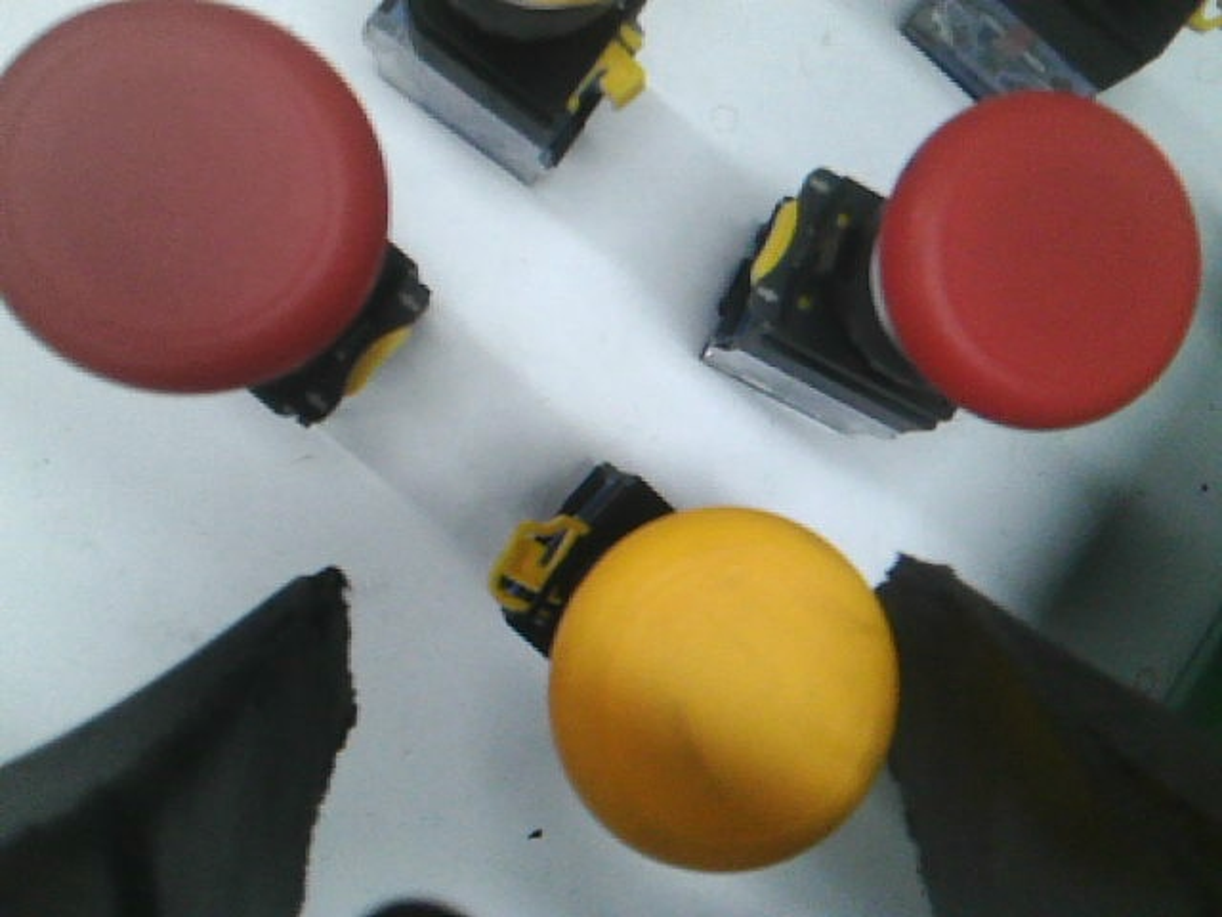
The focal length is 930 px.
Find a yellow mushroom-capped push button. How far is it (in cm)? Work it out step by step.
Pixel: (728, 673)
Edges: (723, 509), (723, 870)
Apparent span = 870 - 509 = 361 px
Real span: about 3.8 cm
Distance = focal length * real span / apparent span = 930 * 3.8 / 361 = 9.8 cm
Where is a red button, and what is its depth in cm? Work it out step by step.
Pixel: (1041, 247)
Edges: (1039, 94), (1039, 426)
Apparent span = 426 - 94 = 332 px
Real span: about 3.7 cm
Distance = focal length * real span / apparent span = 930 * 3.7 / 332 = 10.4 cm
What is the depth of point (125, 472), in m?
0.157
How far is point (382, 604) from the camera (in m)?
0.163
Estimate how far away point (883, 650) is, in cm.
10.2
